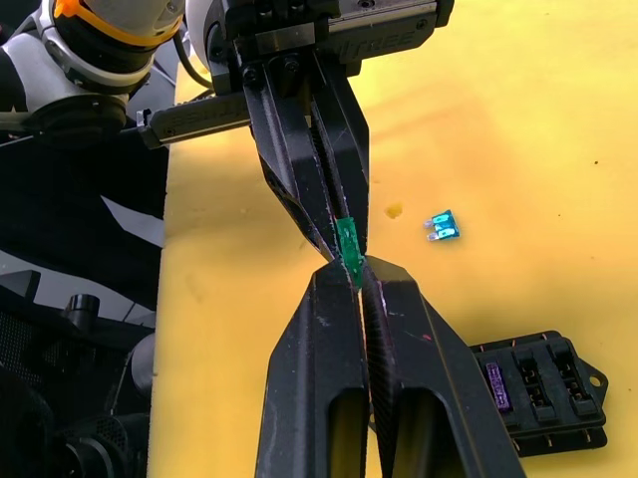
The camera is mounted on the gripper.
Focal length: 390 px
Prompt: Distance to the surface at column 419, row 198 exceeds distance to the surface at column 293, row 59 by how much?
Response: The surface at column 419, row 198 is farther by 12.9 centimetres.

Prompt: Estimate, in the real 3D scene, the distance from the surface at column 293, row 59 to the teal fuse at column 442, row 228.
Response: Somewhere around 14.7 centimetres.

Prompt: Camera-to-teal fuse at column 442, row 228 range?
Response: I'd say 23.5 centimetres.

Prompt: Check: the surface at column 294, row 58 nearer than 30 centimetres to camera?
Response: yes

Prompt: distance from camera to the surface at column 298, row 31?
Response: 11.9 centimetres.

Prompt: Tell me how far into the scene the surface at column 359, row 253 sits, measured from the camera.
Response: Roughly 9.9 centimetres.

Prompt: Find the distance between the surface at column 359, row 253 and the surface at column 298, row 31.
Response: ~7.3 centimetres

Prompt: Please report the distance between the lens and the surface at column 390, row 40.
Response: Estimated at 13.2 centimetres.

